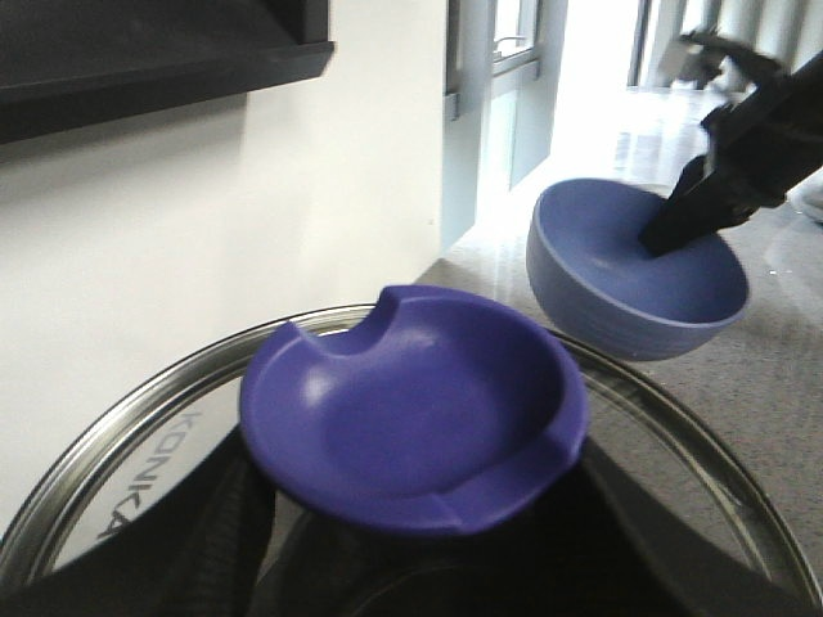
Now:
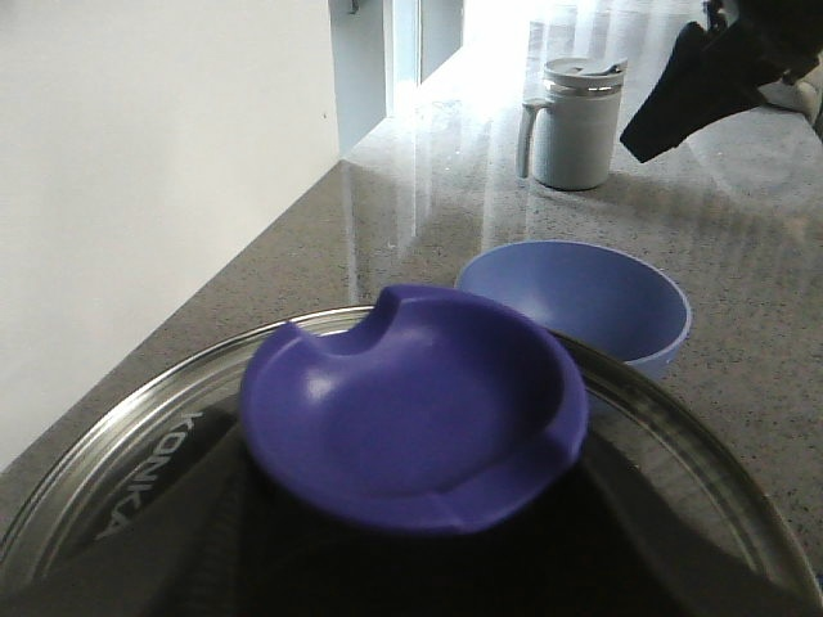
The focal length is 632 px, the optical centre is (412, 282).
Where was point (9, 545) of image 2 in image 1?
on the gripper
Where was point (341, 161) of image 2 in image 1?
[440, 259]
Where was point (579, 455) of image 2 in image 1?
on the gripper
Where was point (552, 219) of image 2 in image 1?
hidden
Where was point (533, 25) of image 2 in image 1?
[621, 134]
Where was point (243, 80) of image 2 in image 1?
[373, 199]
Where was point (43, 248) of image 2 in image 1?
[230, 329]
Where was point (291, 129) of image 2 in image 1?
[403, 234]
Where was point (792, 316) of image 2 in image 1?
out of view
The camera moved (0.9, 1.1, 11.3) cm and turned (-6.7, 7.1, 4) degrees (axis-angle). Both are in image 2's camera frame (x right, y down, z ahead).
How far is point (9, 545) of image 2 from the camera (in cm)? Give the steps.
In image 1: it moves with the camera, so can't triangulate
Depth by eye ~ 6.8 cm
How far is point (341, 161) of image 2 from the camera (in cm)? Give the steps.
In image 1: (440, 259)
Lens distortion: small
Corrected for the turn = (440, 259) rotated by (6.7, -7.1, -4) degrees = (357, 185)
Shift in y = 185 - 161 = 24 px
Pixels from centre = 185 - 282 = -97 px
Depth = (focal length * move down - pixels from centre * move ahead) / shift = (632 * 1.1 - (-97) * 11.3) / 24 = (695.2 - (-1096.1)) / 24 = 1791.3 / 24 = 74.6 cm
